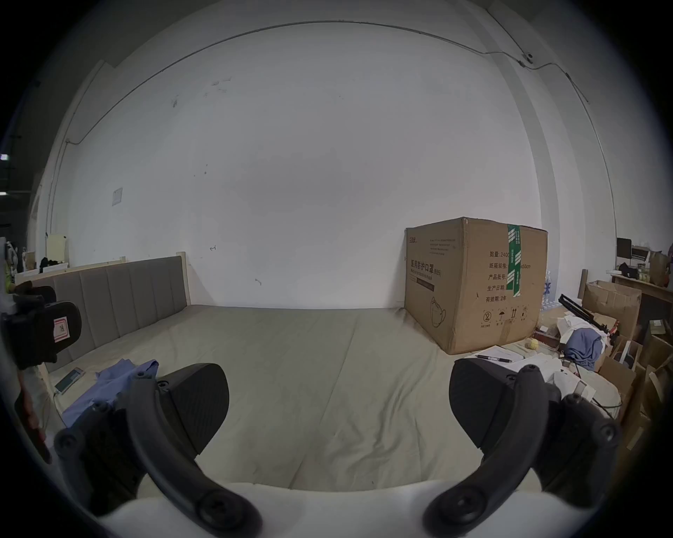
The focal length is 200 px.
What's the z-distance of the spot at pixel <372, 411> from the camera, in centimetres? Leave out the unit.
39.5
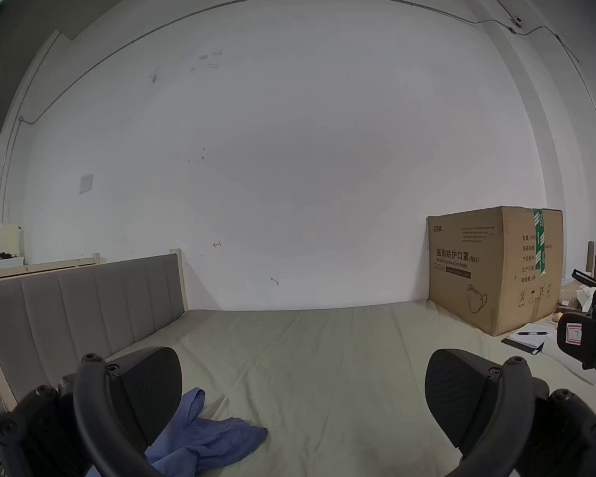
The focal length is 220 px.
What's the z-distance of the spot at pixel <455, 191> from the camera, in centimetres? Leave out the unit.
113.5
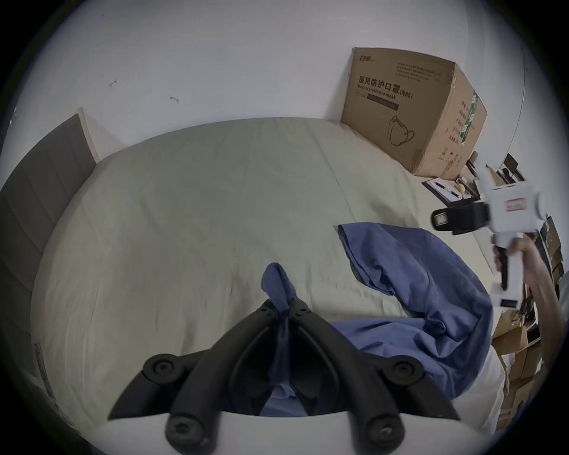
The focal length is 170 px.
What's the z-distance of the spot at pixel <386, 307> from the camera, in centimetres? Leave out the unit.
20.1
